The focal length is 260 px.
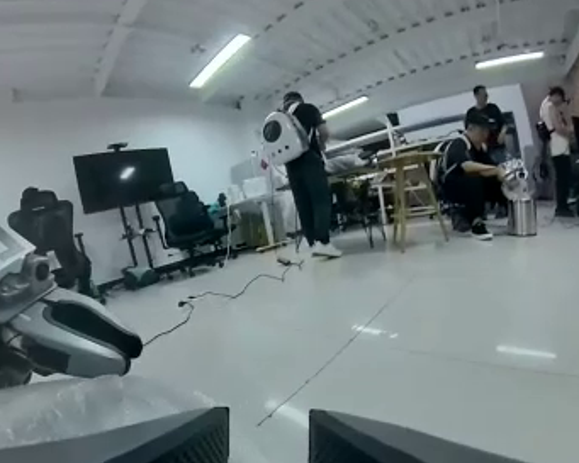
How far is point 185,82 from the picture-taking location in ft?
12.273

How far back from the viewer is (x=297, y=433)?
382mm

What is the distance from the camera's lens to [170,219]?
298.4 centimetres

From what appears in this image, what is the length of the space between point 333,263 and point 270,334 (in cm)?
113.8

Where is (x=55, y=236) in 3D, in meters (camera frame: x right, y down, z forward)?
(-1.816, -0.057, 1.571)

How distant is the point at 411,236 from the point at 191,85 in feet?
11.153

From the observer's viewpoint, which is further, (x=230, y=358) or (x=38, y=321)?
(x=230, y=358)

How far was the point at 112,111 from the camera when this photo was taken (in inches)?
125.15

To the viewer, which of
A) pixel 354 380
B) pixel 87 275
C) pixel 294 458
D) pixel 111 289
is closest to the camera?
pixel 294 458

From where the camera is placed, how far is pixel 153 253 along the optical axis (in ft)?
10.634

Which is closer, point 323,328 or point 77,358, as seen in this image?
point 77,358

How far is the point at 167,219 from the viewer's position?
2.959 meters

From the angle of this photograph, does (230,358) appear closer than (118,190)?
Yes

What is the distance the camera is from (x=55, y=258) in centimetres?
161.1

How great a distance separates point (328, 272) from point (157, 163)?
276.7 cm

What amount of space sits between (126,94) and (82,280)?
2.889m

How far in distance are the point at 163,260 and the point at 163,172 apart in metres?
1.208

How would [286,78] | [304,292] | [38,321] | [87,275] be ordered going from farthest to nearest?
1. [286,78]
2. [87,275]
3. [304,292]
4. [38,321]

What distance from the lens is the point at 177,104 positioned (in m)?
3.959

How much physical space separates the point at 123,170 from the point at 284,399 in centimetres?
333.9

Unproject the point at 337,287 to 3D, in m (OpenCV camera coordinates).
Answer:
(0.250, 0.284, 1.302)

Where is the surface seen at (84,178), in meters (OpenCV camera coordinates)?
(-2.347, -0.730, 2.516)

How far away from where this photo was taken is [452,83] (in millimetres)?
4431
